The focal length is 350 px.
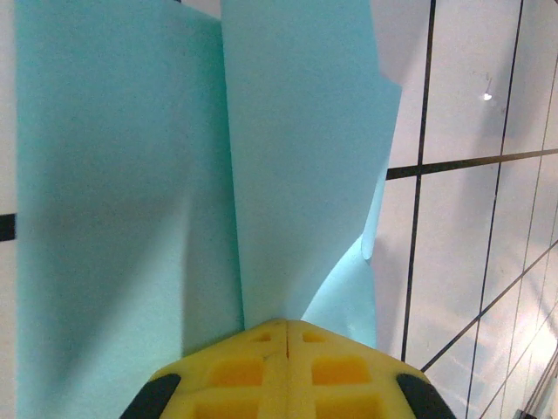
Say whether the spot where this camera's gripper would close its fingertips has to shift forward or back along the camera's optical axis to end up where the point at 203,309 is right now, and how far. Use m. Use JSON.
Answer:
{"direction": "back", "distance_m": 0.017}

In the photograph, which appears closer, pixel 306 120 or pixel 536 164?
pixel 306 120

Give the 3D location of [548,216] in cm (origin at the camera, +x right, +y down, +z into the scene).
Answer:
(25.7, 0.4, 32.3)

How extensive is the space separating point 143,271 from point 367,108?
0.079 m

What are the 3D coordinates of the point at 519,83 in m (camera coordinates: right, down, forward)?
(0.142, -0.075, 0.200)

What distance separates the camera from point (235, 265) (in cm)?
8.1

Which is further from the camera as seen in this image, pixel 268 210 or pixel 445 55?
pixel 445 55

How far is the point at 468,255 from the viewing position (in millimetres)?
188

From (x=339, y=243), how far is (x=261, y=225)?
3.3 centimetres

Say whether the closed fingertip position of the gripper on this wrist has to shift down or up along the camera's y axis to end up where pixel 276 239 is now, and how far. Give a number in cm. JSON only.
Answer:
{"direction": "up", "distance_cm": 2.7}

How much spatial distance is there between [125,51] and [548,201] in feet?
1.227

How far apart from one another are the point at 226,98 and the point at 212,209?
0.077ft

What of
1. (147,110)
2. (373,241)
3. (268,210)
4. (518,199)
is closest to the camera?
(147,110)

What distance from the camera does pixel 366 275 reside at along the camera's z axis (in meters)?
0.119

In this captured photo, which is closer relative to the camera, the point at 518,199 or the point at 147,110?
the point at 147,110

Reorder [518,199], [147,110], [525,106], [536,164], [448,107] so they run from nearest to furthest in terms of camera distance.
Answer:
[147,110]
[448,107]
[525,106]
[518,199]
[536,164]

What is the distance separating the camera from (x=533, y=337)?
369mm

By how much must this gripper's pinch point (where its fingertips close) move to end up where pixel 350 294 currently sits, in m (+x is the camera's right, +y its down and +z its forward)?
(0.023, -0.007, 0.021)

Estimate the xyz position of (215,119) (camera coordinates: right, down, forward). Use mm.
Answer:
(-13, -19, 71)

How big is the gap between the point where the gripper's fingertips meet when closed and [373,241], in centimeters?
4.8

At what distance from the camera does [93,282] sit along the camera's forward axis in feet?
0.198

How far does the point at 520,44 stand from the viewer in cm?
19.1

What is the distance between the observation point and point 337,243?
10.5cm

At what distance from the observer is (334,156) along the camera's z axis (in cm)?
9.8

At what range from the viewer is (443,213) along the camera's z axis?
15.6 centimetres

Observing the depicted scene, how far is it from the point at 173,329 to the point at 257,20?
6.8cm
